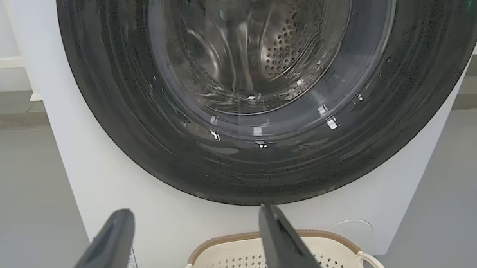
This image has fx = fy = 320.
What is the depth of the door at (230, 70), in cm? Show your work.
Real size ≈ 46.3 cm
Edges: (72, 70), (463, 70)
Apparent size = 463 − 72 = 391 px
Distance from the camera = focal length × real size ÷ apparent size = 320 × 46.3 ÷ 391 = 37.9 cm
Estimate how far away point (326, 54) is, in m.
0.44
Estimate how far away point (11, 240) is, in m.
0.72
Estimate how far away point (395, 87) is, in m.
0.40
